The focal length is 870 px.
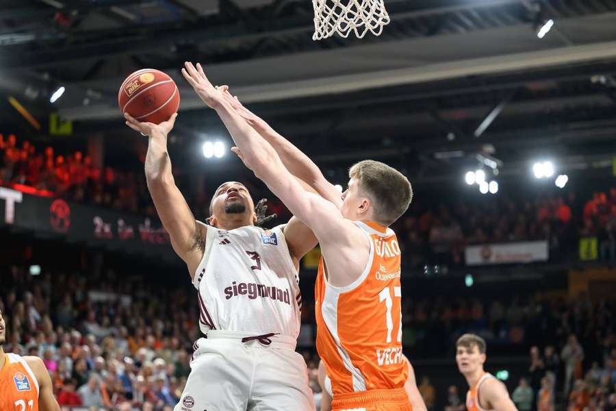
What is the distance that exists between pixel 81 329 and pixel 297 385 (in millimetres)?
15462

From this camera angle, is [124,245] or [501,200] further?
[501,200]

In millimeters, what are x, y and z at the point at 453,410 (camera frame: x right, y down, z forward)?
(3038, 4282, 18266)

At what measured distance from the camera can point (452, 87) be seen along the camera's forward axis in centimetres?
1556

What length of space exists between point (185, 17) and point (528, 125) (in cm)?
1040

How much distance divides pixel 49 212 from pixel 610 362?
1324 centimetres

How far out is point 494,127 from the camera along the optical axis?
2170 cm

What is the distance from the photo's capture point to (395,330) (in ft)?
13.9

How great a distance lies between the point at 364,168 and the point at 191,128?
48.0 ft

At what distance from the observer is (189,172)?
76.2 feet

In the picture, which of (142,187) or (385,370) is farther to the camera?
(142,187)

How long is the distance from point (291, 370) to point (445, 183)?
24.4 meters

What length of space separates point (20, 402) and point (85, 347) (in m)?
10.1

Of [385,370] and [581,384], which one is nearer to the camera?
[385,370]

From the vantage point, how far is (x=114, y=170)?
25672 mm

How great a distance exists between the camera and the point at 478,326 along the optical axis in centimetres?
2462

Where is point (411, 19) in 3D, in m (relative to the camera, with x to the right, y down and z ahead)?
(1.70, -3.05, 14.37)

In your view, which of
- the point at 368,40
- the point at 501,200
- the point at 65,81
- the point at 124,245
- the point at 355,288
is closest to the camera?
the point at 355,288

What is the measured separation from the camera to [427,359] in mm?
23781

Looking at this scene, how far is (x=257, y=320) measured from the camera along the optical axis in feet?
15.3

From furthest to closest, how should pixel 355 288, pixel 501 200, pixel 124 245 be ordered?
pixel 501 200 > pixel 124 245 > pixel 355 288

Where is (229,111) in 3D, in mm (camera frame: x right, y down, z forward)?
(-383, -460, 4277)

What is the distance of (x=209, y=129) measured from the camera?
61.4 feet
